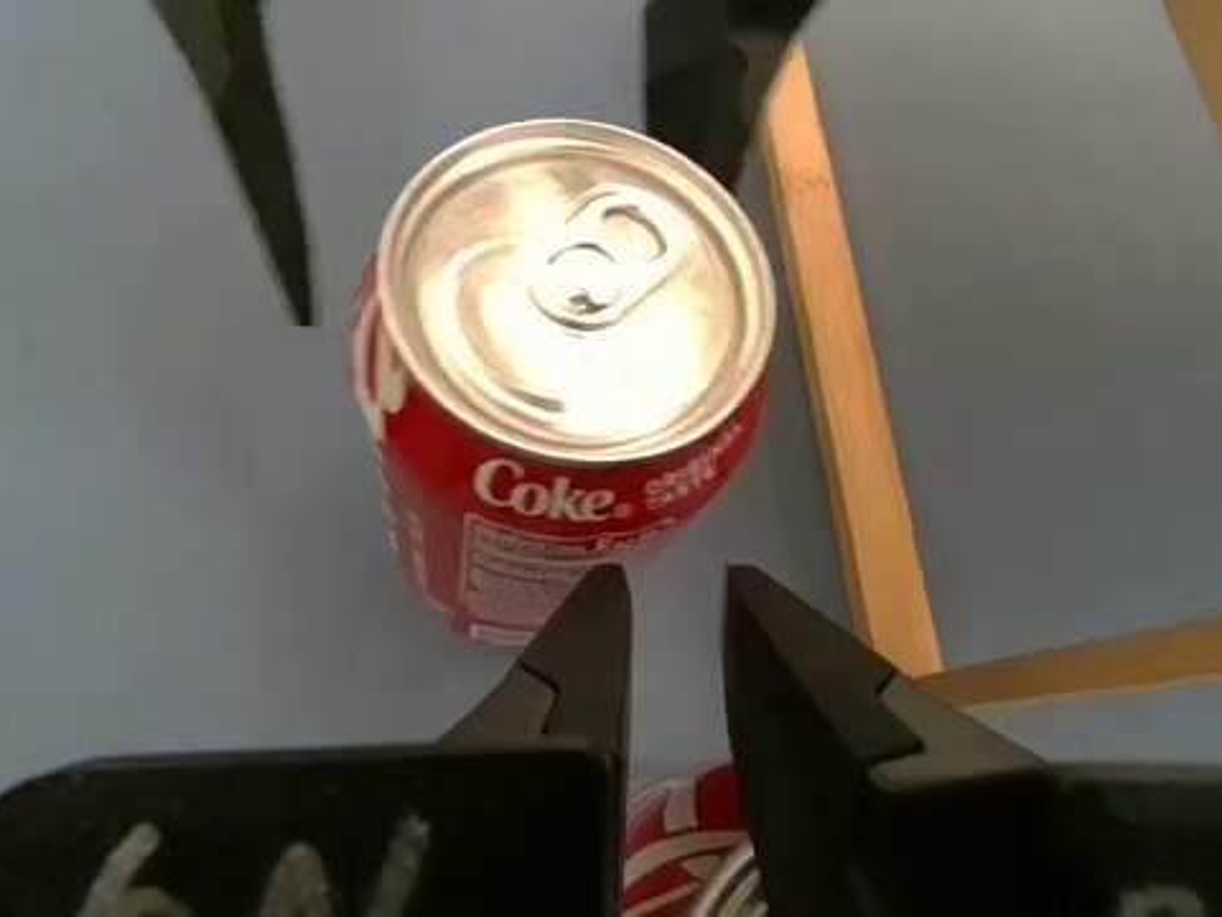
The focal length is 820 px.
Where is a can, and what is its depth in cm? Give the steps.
Location: (563, 332)
Edge pixels: (415, 179), (675, 529)
Span in pixels = sqrt((675 - 415)**2 + (529 - 179)**2) = 436 px
True span ~ 4.9 cm
Distance = focal length * true span / span in pixels = 820 * 4.9 / 436 = 9.2 cm
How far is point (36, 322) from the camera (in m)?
0.197
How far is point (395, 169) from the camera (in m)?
0.242
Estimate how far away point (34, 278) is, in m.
0.202
